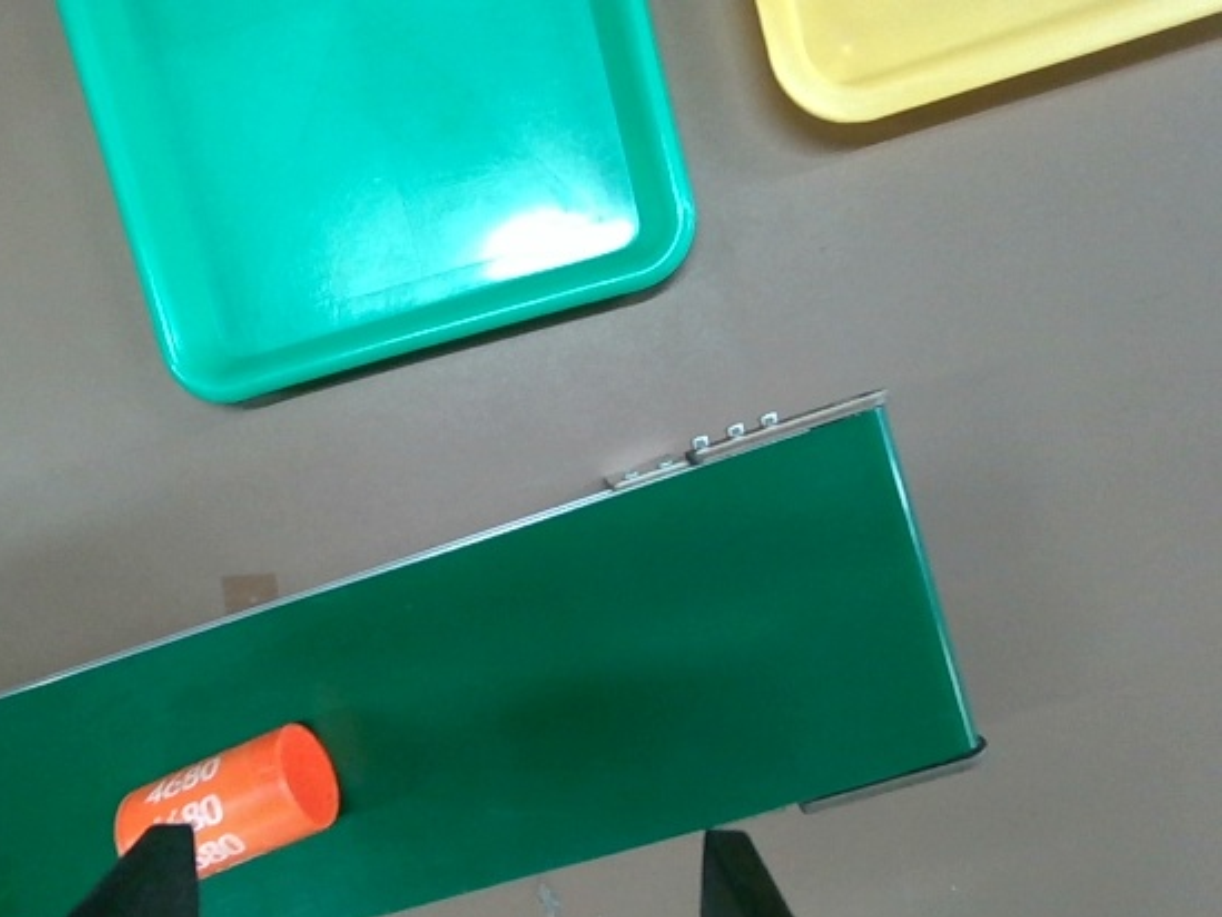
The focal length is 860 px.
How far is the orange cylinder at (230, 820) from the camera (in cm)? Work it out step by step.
Actual size ≈ 4.6 cm
Edges: (204, 759), (247, 859)
Size in pixels = √((247 - 204)² + (859 - 759)²) = 109 px
Depth = focal length · actual size / size in pixels = 860 · 4.6 / 109 = 36.3 cm
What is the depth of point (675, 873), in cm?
44.6
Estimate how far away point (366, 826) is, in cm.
38.0
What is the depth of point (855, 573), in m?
0.348
